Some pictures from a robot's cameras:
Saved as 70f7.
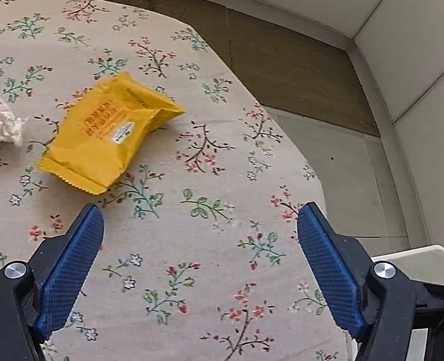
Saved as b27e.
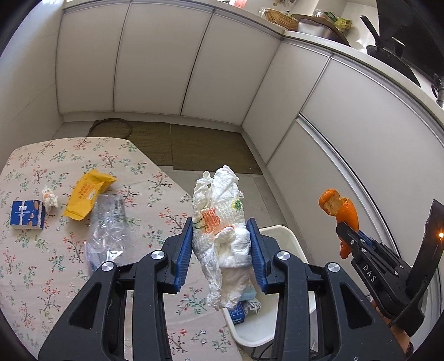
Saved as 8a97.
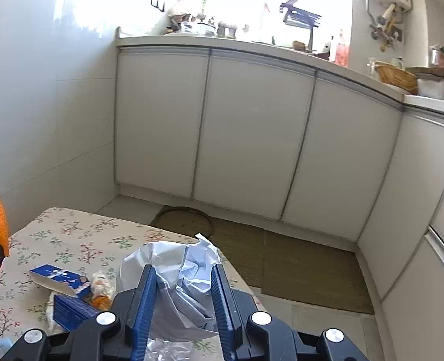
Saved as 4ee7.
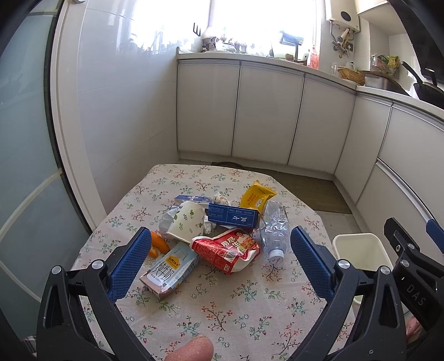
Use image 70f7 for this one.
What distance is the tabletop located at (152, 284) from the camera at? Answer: about 0.211 m
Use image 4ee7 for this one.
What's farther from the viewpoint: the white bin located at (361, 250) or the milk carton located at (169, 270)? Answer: the white bin
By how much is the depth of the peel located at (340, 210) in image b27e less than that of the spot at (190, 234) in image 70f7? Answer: 0.057 m
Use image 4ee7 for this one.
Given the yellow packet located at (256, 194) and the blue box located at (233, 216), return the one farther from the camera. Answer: the yellow packet
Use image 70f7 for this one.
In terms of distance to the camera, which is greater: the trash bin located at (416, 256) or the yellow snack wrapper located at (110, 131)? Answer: the trash bin
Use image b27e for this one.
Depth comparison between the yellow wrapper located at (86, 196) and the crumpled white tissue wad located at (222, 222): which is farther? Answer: the yellow wrapper
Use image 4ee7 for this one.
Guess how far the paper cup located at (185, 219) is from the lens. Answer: about 0.325 m
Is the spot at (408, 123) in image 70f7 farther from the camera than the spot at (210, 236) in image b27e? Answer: yes
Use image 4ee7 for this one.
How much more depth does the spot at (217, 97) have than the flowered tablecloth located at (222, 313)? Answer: about 0.752 m
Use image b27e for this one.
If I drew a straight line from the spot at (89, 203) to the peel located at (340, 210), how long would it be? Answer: about 0.400 m
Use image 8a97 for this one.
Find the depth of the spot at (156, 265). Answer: about 0.121 m
